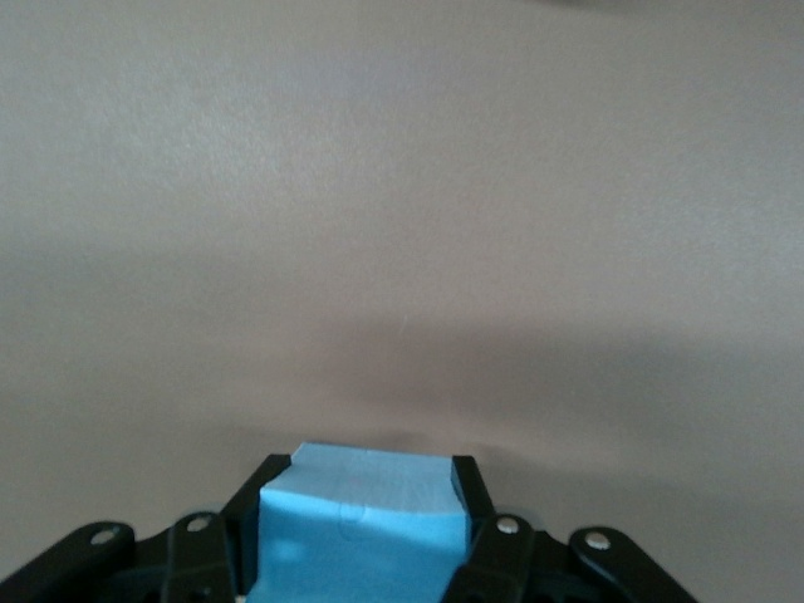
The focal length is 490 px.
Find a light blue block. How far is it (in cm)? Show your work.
Pixel: (361, 526)
Edge pixels: (259, 523), (469, 523)
Size in pixels = 469 - 259 = 210 px
Physical size ≈ 5.3 cm
Depth = focal length × physical size / size in pixels = 490 × 5.3 / 210 = 12.4 cm
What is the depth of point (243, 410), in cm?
17.6
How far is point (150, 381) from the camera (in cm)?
17.6
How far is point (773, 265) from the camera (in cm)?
16.3
